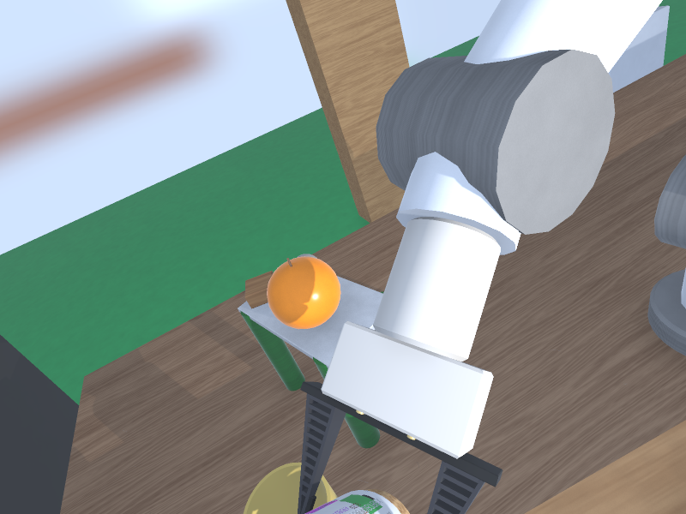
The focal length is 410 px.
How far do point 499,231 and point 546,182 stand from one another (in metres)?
0.04

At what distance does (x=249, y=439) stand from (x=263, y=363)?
0.430ft

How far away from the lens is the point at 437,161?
0.25m

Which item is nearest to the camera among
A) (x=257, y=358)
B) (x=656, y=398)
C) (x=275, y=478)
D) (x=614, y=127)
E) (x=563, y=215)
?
(x=563, y=215)

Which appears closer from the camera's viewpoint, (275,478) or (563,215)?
(563,215)

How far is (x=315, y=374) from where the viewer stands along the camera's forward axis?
599 millimetres

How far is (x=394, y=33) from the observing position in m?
1.75

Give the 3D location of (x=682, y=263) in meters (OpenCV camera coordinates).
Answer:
(0.461, 0.009, 0.553)

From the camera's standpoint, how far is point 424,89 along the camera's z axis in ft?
0.86

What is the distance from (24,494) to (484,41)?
136.8 cm

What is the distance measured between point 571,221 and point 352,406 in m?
0.61

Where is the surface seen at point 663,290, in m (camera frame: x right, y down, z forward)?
(0.382, 0.040, 0.487)

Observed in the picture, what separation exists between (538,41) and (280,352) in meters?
0.45

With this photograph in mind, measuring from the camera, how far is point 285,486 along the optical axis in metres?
0.39

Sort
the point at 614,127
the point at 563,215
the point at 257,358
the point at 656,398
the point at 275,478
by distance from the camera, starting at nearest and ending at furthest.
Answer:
the point at 563,215, the point at 275,478, the point at 656,398, the point at 257,358, the point at 614,127

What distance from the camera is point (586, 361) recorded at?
19.00 inches

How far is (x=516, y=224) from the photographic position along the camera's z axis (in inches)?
9.36

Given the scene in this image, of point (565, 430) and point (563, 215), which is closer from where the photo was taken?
point (563, 215)

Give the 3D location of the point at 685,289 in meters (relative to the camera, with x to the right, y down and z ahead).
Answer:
(0.379, 0.036, 0.451)

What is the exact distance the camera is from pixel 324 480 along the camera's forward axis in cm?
35.3

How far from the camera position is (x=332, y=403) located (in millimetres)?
262

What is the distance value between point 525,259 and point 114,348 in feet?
6.36
